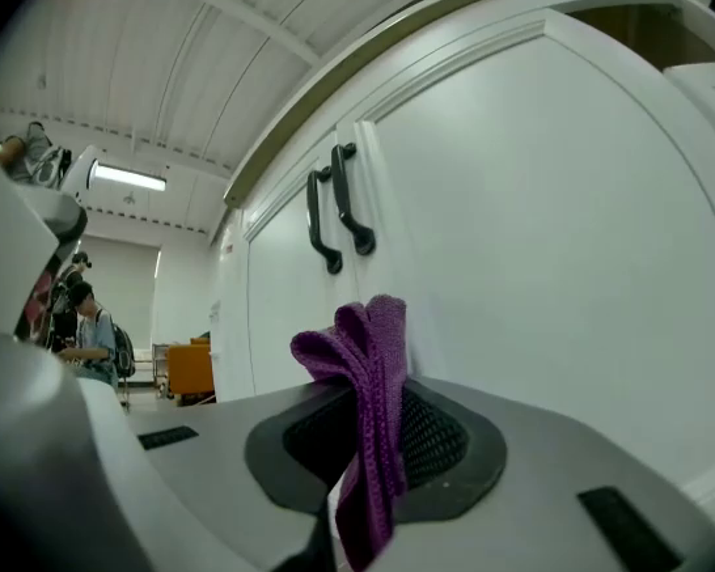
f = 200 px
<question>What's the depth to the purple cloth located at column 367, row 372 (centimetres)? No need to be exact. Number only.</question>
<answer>9</answer>
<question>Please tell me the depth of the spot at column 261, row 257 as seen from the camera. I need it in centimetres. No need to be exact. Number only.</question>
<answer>29</answer>
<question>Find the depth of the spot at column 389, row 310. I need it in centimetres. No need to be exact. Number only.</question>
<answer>10</answer>
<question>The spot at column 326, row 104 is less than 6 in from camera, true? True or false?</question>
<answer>False</answer>
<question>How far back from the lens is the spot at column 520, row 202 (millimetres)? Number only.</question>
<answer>79</answer>
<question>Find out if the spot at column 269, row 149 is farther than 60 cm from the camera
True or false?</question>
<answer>False</answer>
